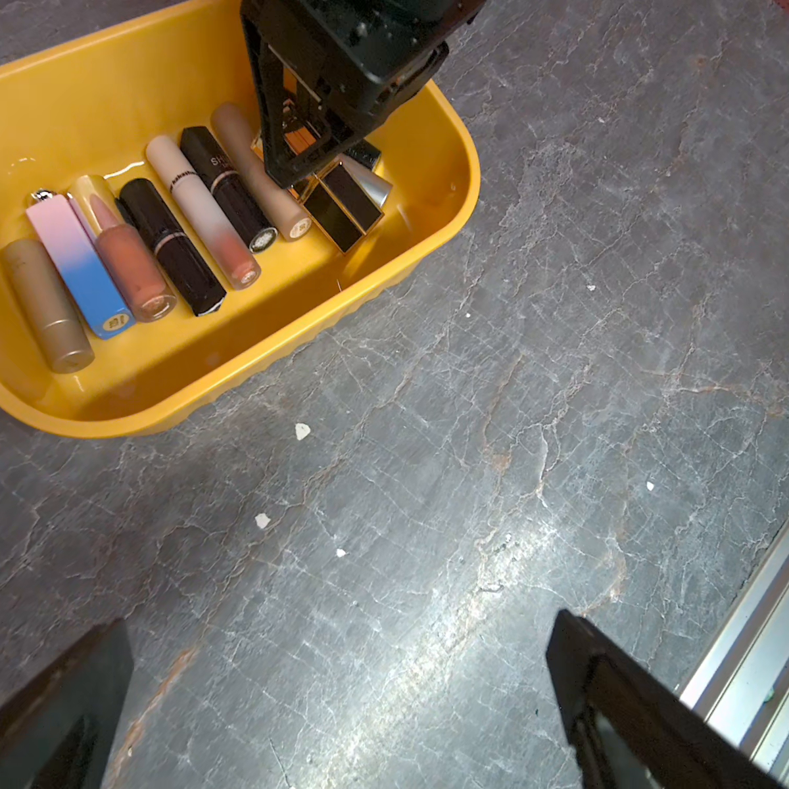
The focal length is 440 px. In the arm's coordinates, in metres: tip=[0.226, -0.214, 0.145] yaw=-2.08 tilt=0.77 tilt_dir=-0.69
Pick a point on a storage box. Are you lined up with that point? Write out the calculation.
Storage box: pixel (62, 116)
Spot straight below the gripper: (293, 578)
Error right in the image ≈ -0.122 m
Error up in the image ≈ 0.207 m
Image right, in the arm's axes = (cos(yaw), sin(yaw)) = (cos(-2.08), sin(-2.08)) = (-0.487, -0.873)
Image up, in the arm's axes = (-sin(yaw), cos(yaw)) = (0.873, -0.487)
Move = error right × image right + error up × image up = -0.122 × (-0.487, -0.873) + 0.207 × (0.873, -0.487) = (0.240, 0.006) m
New position = tip + move = (0.226, -0.214) + (0.240, 0.006) = (0.466, -0.208) m
Distance to move = √(0.240² + 0.006²) = 0.240 m
Lined up (within 0.02 m)? 0.240 ≥ 0.02, so no
